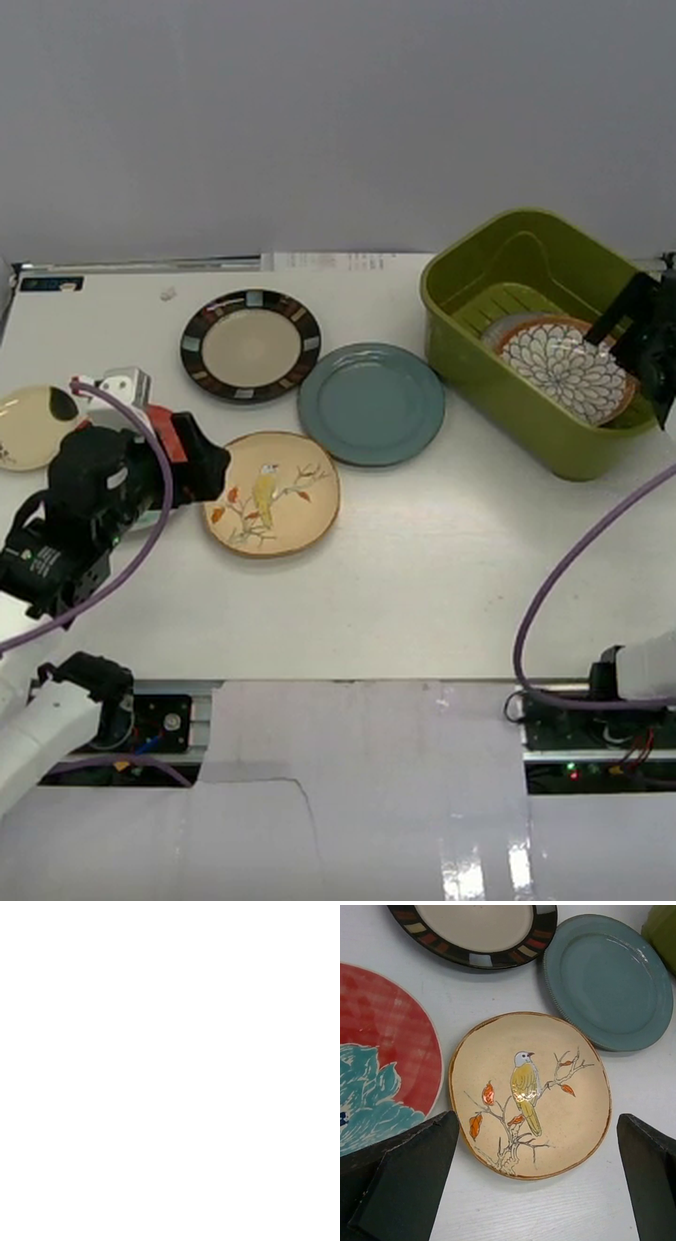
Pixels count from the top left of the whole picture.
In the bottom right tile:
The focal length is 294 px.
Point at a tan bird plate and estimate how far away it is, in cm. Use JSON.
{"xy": [530, 1095], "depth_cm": 35.3}
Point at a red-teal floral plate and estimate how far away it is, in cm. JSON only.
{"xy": [366, 1054], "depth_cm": 29.9}
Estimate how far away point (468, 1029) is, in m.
0.353
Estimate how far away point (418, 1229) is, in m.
0.106
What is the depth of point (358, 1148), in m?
0.272
